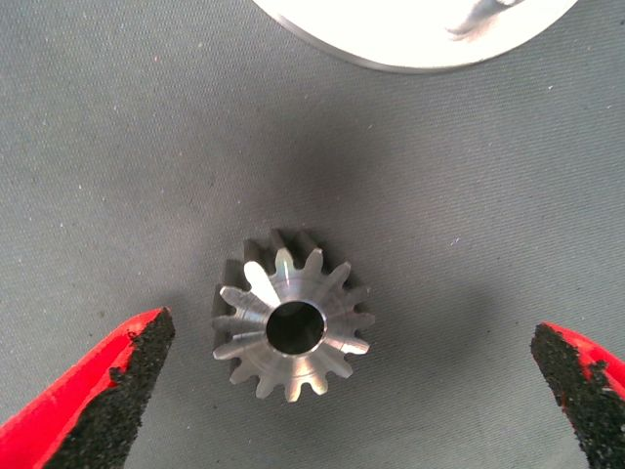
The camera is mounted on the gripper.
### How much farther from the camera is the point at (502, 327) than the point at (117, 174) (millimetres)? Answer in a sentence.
Relative to the camera, the point at (502, 327) is deeper than the point at (117, 174) by 37 millimeters.

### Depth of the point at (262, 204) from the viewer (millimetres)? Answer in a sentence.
The picture puts the point at (262, 204) at a depth of 112 millimeters.

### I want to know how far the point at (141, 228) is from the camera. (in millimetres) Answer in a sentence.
The depth at the point at (141, 228) is 106 millimeters.

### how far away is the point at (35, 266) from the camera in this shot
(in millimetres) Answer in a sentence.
The range from the camera to the point at (35, 266) is 103 millimeters.

